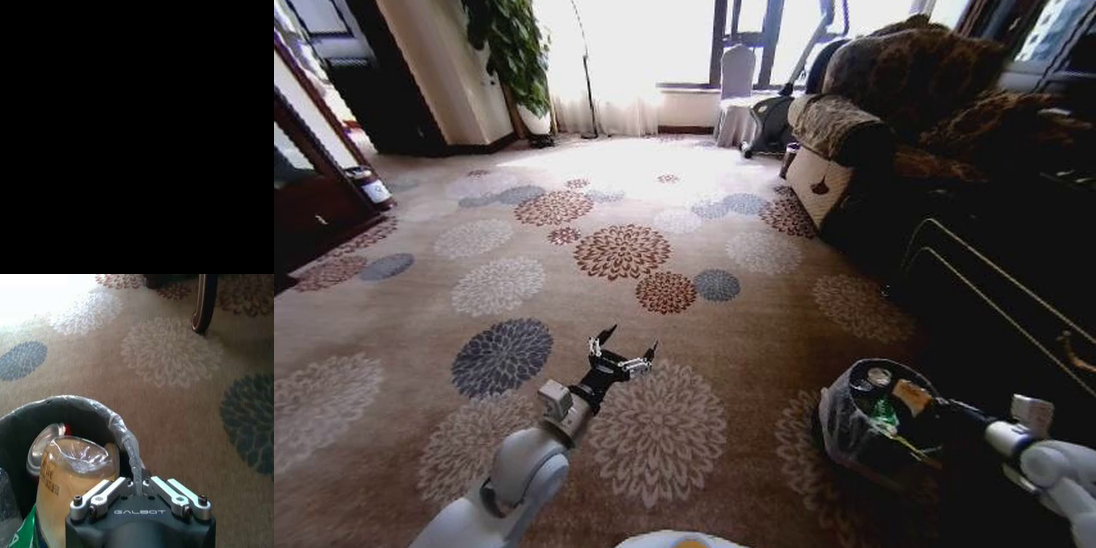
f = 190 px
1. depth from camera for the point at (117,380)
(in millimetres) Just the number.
738
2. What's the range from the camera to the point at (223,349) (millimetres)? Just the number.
821
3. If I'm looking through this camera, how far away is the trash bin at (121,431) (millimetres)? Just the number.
202
